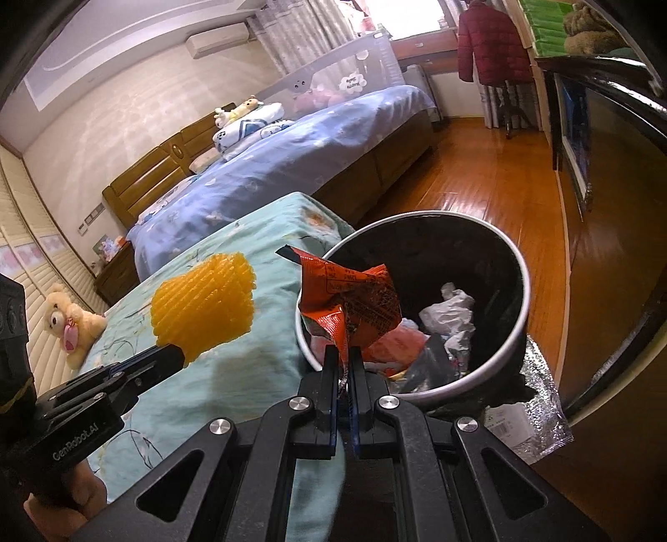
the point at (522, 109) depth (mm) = 1198
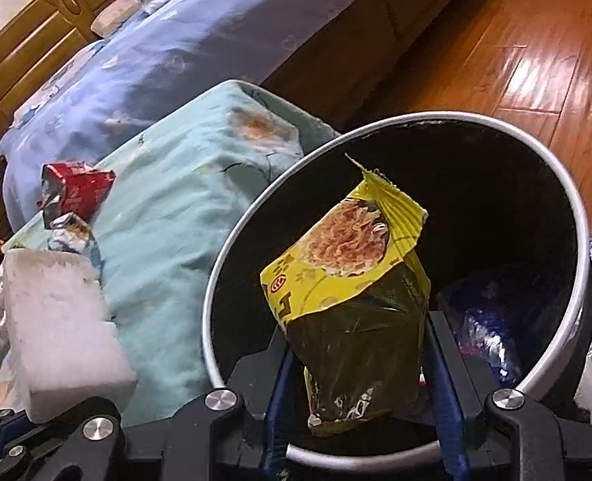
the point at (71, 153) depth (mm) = 579
